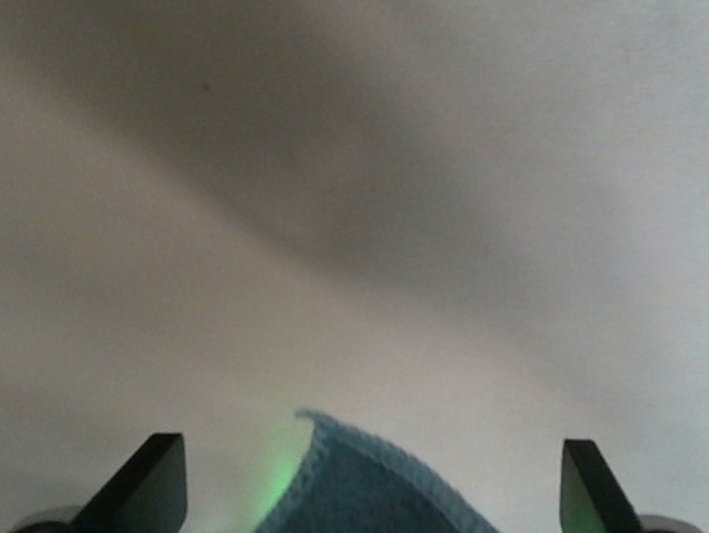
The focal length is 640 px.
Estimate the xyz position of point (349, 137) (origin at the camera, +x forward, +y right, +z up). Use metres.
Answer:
(0.294, -0.002, 0.060)

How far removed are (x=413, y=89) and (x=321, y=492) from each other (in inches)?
6.53

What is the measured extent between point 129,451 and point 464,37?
18.65 inches

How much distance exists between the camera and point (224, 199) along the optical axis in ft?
1.068

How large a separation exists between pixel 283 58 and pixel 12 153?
0.445ft

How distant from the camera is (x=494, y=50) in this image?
0.257m

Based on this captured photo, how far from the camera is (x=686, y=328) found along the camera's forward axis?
44.2 centimetres

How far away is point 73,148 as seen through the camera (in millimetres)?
297

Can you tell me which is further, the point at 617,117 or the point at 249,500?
the point at 249,500

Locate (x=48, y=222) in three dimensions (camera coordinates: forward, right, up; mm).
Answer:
(336, -154, 23)

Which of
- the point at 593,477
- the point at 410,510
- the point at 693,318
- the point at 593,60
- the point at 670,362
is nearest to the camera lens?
the point at 593,477

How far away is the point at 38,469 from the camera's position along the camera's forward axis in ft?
1.962

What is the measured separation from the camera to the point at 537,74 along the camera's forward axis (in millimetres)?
267

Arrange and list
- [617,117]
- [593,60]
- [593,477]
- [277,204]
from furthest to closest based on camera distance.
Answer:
[277,204]
[617,117]
[593,60]
[593,477]

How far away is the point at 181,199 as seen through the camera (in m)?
0.325

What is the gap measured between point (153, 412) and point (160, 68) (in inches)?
12.85

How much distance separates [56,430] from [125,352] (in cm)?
14.4

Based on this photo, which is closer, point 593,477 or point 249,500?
point 593,477

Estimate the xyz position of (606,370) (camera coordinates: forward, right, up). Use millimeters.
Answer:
(488, 198, -82)

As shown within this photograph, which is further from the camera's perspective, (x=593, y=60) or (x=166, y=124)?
(x=166, y=124)

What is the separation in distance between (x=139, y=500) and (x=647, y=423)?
554 mm

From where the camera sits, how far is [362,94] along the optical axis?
0.274 meters

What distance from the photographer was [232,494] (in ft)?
2.215
